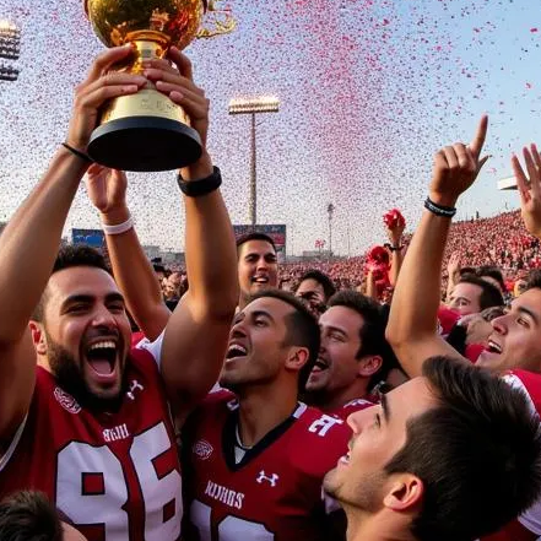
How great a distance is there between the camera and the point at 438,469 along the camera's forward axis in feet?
5.93

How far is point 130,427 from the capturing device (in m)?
2.31

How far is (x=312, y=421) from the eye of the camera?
9.01 feet

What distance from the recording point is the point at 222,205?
2.50 m

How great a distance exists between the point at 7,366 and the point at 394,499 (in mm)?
973

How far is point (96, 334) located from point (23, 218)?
46 cm

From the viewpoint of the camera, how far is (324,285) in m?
5.76

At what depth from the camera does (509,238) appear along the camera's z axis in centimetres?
4298

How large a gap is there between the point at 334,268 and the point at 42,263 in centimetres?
4879

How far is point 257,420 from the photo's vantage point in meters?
2.76

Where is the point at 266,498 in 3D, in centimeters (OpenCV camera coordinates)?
(-2, 69, 251)

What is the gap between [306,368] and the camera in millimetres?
2945

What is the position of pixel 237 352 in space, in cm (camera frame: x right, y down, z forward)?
(-12, 29, 284)

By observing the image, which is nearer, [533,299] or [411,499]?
[411,499]

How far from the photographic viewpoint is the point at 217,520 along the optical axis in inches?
100

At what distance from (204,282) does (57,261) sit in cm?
47

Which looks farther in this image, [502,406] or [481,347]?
[481,347]

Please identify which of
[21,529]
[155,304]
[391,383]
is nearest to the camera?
[21,529]

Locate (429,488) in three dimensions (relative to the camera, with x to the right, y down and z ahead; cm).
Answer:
(34, 47, 181)

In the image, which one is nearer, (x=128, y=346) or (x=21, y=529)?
(x=21, y=529)

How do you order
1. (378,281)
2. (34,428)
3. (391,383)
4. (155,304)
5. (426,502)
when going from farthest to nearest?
(378,281), (391,383), (155,304), (34,428), (426,502)

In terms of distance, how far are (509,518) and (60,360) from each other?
1.23 m

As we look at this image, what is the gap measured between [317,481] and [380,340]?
1414 millimetres
